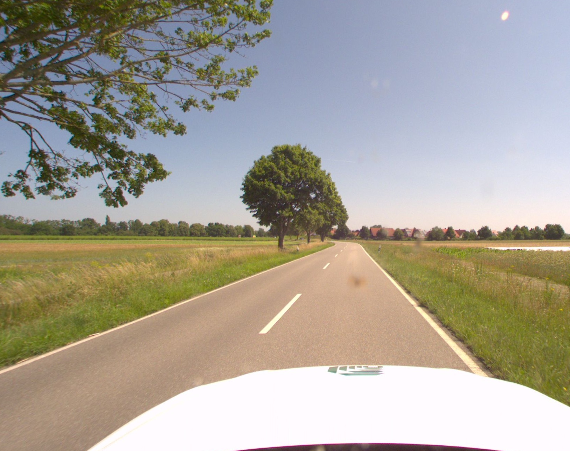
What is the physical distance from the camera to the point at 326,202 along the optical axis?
120ft

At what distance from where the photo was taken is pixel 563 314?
5080mm

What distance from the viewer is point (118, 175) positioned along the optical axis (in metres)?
10.9

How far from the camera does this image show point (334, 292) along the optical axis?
30.8 feet

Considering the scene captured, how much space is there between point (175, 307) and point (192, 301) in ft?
2.03

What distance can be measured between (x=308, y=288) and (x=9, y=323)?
6673 mm

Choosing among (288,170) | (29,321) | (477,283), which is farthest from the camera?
(288,170)

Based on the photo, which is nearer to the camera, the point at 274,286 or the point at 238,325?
the point at 238,325

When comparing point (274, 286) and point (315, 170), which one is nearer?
point (274, 286)

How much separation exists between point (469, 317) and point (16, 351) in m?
6.78

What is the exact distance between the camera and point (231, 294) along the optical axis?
10.2m

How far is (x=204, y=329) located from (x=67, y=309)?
3.91m

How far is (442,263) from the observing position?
14398mm

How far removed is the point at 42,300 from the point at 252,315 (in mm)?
4652

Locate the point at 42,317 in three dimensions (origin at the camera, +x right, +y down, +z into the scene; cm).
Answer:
(-479, 185, 796)

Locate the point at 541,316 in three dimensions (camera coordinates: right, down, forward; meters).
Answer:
(4.52, 1.58, 5.21)

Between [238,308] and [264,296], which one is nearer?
[238,308]

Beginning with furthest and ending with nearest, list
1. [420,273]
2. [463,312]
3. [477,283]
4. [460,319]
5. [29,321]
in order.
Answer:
[420,273]
[477,283]
[29,321]
[463,312]
[460,319]

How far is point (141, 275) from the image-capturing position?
12.1m

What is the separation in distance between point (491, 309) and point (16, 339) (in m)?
8.13

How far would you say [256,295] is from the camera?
9.68m

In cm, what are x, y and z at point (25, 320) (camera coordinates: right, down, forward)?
(-484, 182, 759)

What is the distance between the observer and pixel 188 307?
27.6 ft
